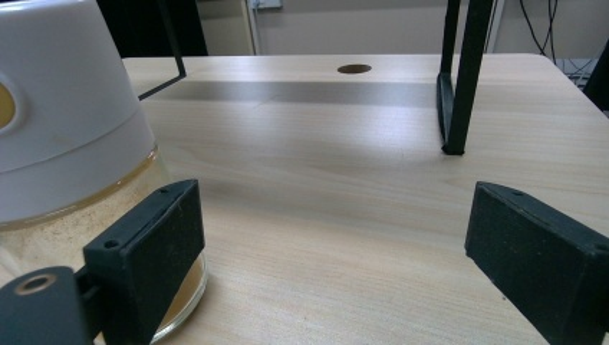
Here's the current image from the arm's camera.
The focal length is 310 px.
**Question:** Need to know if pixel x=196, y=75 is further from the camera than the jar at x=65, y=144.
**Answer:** Yes

